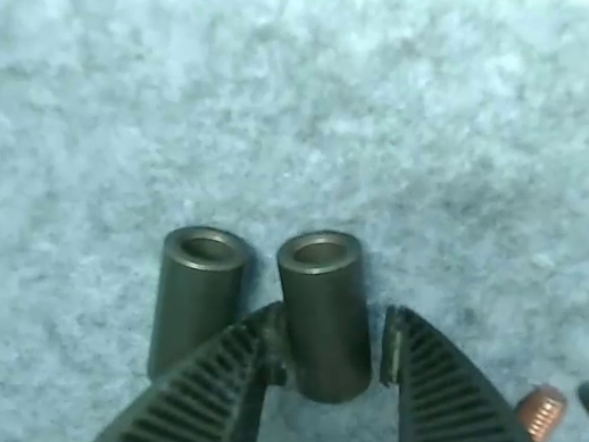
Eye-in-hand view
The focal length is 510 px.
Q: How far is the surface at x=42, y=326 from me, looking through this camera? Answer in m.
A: 0.127 m
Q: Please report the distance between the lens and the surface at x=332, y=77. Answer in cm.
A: 9.7 cm
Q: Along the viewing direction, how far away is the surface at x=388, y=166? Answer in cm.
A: 10.4 cm
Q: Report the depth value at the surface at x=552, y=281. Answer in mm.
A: 111 mm
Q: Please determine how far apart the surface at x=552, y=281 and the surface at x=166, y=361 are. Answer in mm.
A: 87 mm
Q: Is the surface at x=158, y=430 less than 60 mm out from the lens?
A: No
